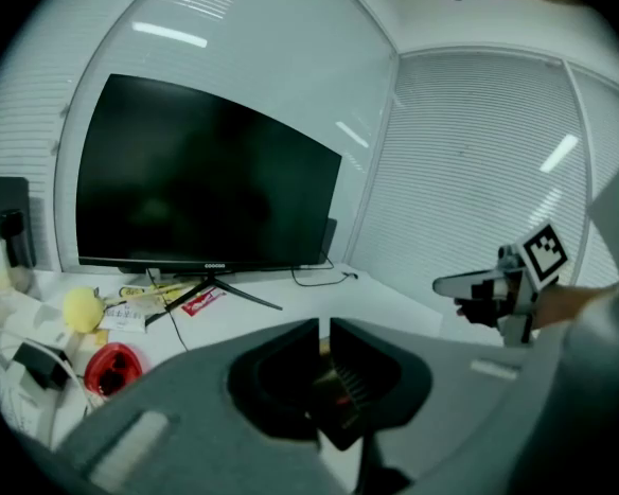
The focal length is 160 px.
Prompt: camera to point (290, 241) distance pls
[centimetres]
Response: 41.5

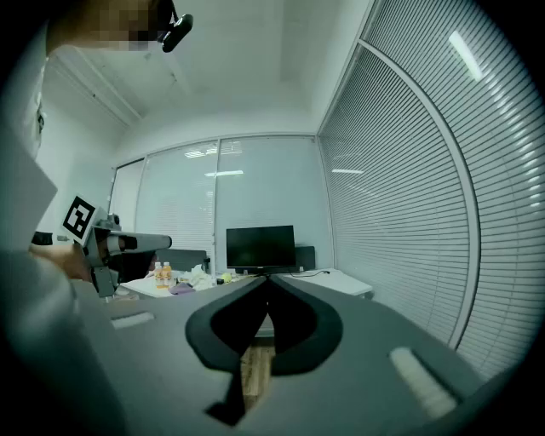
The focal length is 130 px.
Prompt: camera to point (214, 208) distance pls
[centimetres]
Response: 121.4

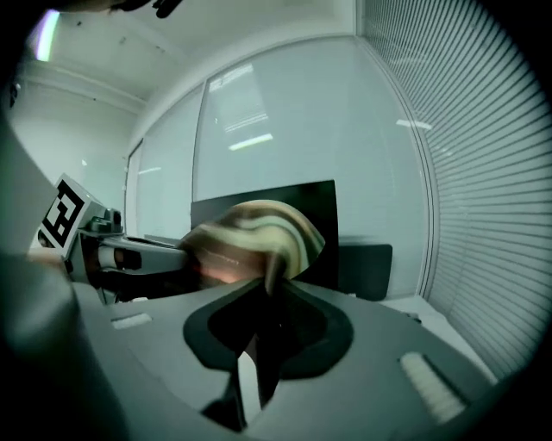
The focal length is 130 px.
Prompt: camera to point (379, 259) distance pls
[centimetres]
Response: 36.3

